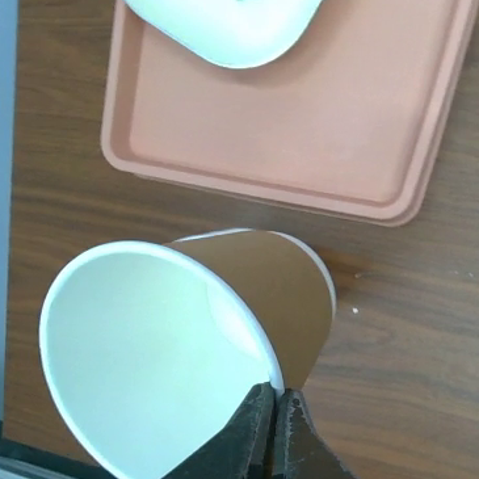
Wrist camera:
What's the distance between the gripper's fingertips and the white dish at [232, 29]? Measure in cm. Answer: 26.3 cm, roughly.
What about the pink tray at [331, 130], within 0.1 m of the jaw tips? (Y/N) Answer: N
